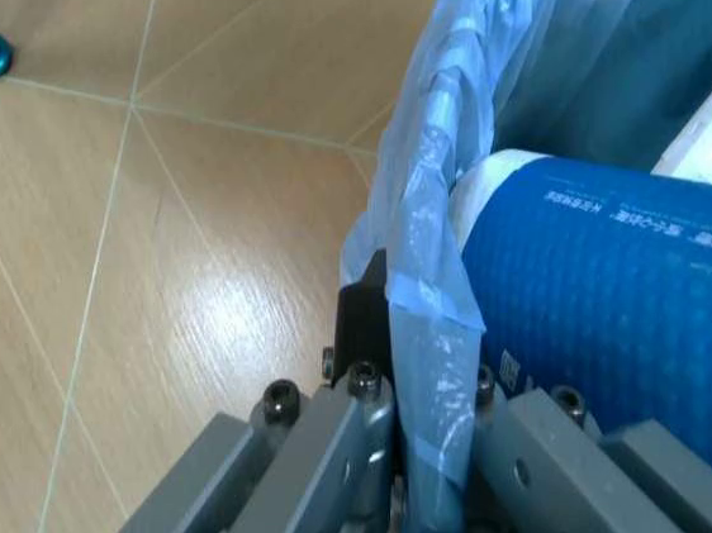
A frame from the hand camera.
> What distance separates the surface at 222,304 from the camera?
It's roughly 36.9 centimeters from the lens.
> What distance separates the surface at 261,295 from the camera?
It's roughly 37.2 centimeters from the lens.
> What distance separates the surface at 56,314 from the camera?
It's roughly 36.0 centimeters from the lens.
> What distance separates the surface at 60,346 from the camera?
It's roughly 35.6 centimeters from the lens.
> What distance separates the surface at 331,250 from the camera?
It's roughly 38.2 centimeters from the lens.
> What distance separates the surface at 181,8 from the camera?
It's roughly 41.2 centimeters from the lens.
